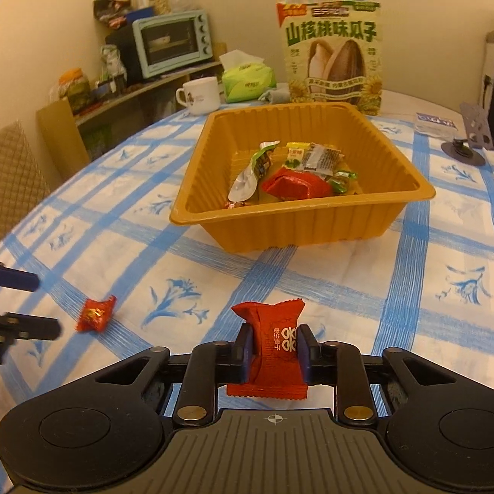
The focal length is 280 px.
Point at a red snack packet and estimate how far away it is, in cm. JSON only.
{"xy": [272, 353], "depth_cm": 13.2}
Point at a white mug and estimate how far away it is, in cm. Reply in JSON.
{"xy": [200, 95], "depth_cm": 55.8}
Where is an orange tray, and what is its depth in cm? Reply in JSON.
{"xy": [298, 228], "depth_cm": 23.7}
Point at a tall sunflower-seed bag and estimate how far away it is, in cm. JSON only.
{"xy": [333, 57], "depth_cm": 43.1}
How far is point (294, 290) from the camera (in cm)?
23.1
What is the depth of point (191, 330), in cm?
21.1
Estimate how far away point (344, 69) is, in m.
0.45
